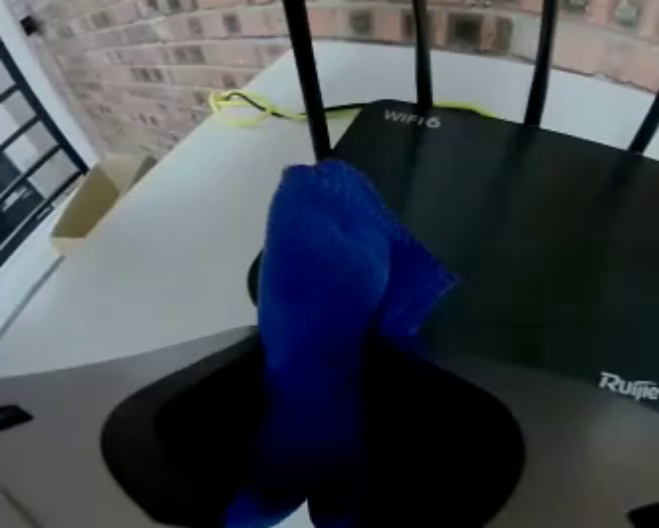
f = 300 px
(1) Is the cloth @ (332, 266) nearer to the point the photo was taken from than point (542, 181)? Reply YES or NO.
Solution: YES.
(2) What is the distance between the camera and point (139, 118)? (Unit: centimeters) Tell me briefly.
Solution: The distance between the lens and point (139, 118) is 89 centimeters.
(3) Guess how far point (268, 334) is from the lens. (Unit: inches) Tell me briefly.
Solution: Point (268, 334) lies at roughly 4 inches from the camera.
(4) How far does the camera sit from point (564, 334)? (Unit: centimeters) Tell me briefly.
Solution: Point (564, 334) lies at roughly 11 centimeters from the camera.
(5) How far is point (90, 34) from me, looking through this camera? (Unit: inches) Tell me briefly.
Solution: Point (90, 34) appears at a camera distance of 24 inches.
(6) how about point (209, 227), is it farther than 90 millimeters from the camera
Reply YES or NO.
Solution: YES.
